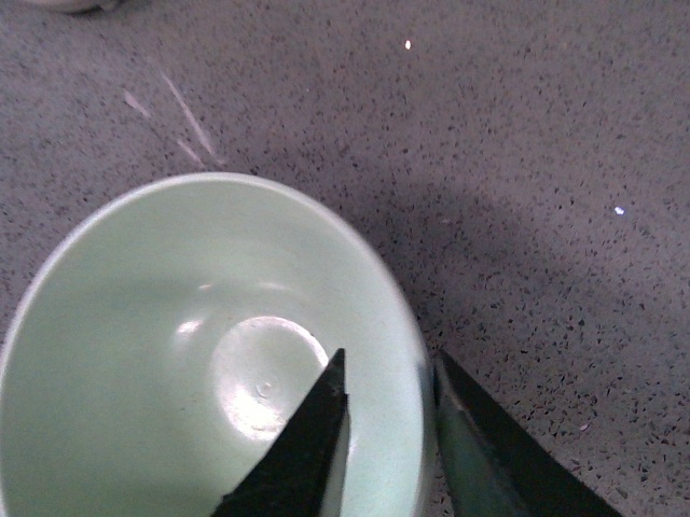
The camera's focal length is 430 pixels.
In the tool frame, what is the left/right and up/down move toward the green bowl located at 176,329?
left: 7.2 cm and down: 3.3 cm
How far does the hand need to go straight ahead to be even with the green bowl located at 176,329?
approx. 5.2 cm
